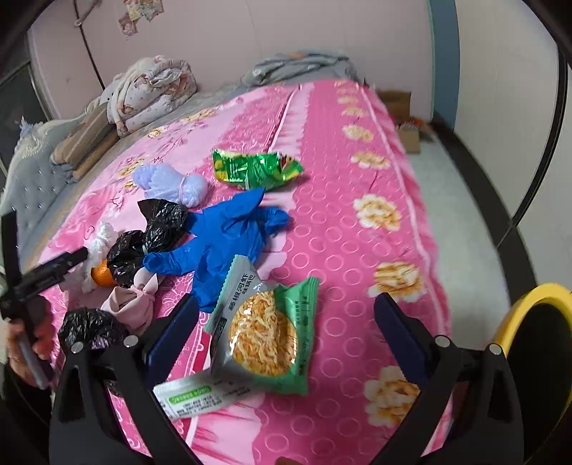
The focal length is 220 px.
Camera distance of the blue glove at x=222, y=236?
around 0.184 m
Can you see whether the noodle packet at x=266, y=331 or the crumpled green wrapper at x=256, y=168 is farther from the camera?
the crumpled green wrapper
In this picture, how far from the camera is the point at x=299, y=351?
around 0.110 m
what depth is the pink bedspread at x=358, y=172 at
around 0.248 m
What distance separates the point at x=210, y=405 from the camera?
around 0.094 m
Depth check: is the point at x=338, y=173 in front of the point at x=136, y=158 from the camera's point of view? Answer yes or no.
yes
Tell me the distance from the viewpoint to the point at x=289, y=289.
around 0.131 m
